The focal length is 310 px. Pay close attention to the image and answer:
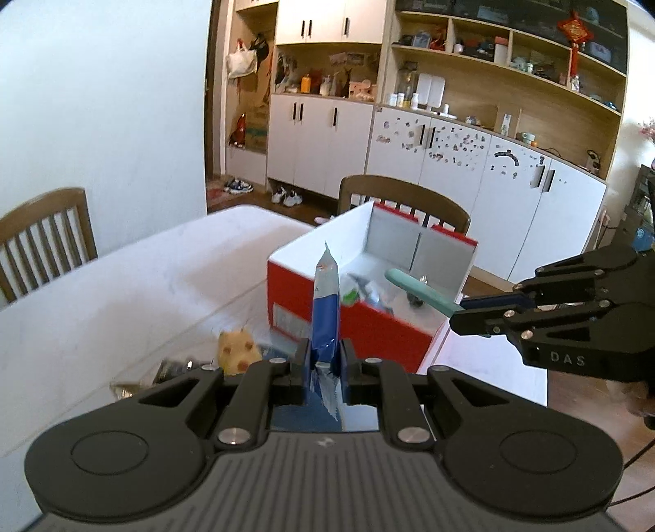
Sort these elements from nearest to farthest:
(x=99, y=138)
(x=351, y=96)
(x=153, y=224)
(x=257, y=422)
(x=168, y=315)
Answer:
(x=257, y=422)
(x=168, y=315)
(x=99, y=138)
(x=153, y=224)
(x=351, y=96)

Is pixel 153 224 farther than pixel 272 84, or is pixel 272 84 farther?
pixel 272 84

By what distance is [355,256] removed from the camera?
61.0cm

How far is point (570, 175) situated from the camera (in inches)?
53.73

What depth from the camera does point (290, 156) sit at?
246.2cm

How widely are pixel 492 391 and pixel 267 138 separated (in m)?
2.811

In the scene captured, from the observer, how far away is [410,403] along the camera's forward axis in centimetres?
7.4

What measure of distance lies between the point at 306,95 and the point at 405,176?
102.3cm

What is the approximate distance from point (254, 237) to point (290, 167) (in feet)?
6.736

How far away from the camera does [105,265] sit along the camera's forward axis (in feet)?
1.668

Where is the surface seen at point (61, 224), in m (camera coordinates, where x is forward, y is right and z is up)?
(0.836, -0.941, 0.189)

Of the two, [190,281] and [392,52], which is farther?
[392,52]

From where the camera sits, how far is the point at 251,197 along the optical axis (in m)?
2.716

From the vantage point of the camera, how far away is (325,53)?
217.4 cm

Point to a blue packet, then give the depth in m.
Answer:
(326, 311), 0.138 m

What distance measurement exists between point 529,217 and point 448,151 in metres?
0.677

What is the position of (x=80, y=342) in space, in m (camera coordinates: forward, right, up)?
(0.354, -0.353, -0.097)

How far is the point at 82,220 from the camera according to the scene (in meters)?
0.876
